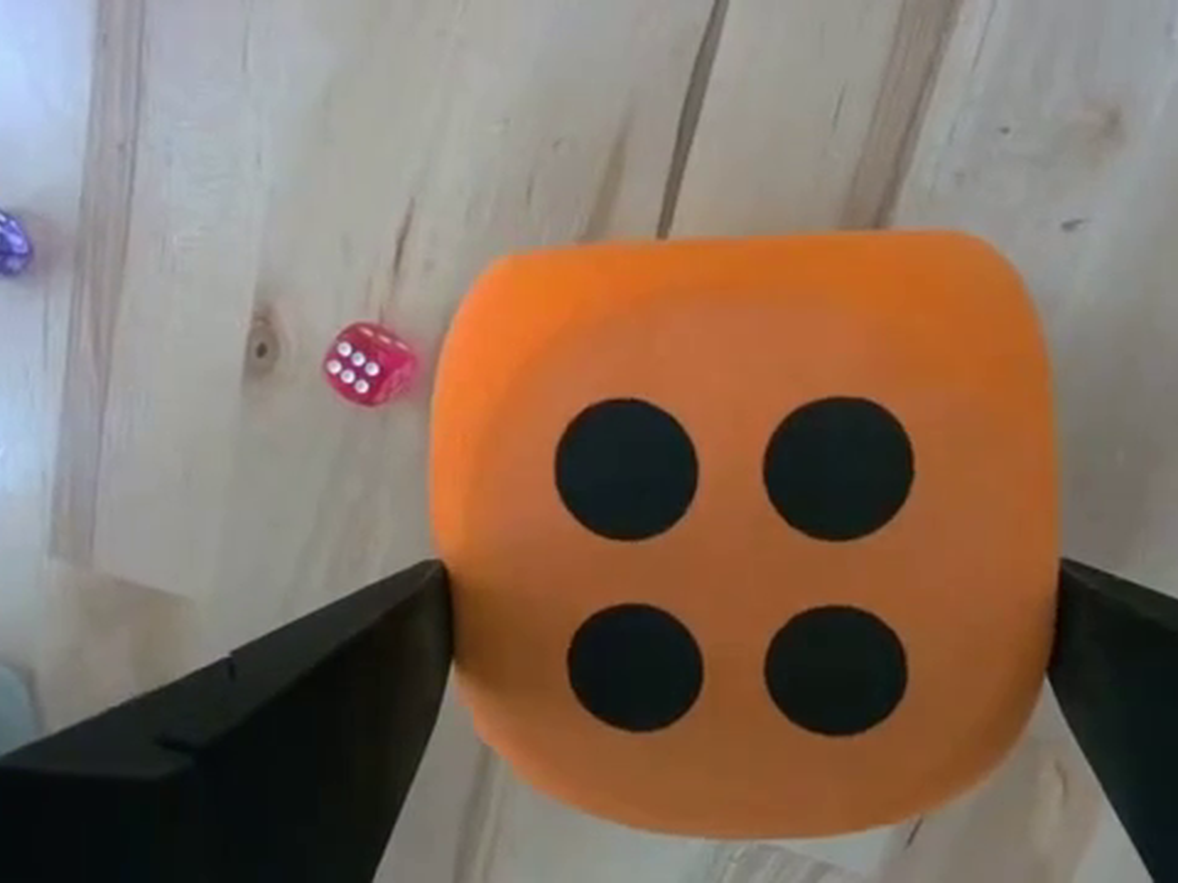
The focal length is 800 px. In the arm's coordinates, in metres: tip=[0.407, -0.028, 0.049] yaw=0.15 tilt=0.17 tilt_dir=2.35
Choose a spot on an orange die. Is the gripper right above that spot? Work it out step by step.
Orange die: at (744, 481)
Where the gripper would land: (750, 586)
Offset right in the picture: about -0.001 m
Offset up in the picture: about 0.018 m
Picture right, in the arm's axes = (cos(yaw), sin(yaw)) = (cos(0.15), sin(0.15)) = (0.989, 0.149)
Picture up, in the arm's axes = (-sin(yaw), cos(yaw)) = (-0.149, 0.989)
Move = offset right * picture right + offset up * picture up = -0.001 * (0.989, 0.149) + 0.018 * (-0.149, 0.989) = (-0.004, 0.018) m
Goal = tip + move = (0.407, -0.028) + (-0.004, 0.018) = (0.403, -0.010) m
Distance to move = sqrt((-0.004)^2 + 0.018^2) = 0.018 m
Lined up (within 0.02 m)? 0.018 < 0.02, so yes
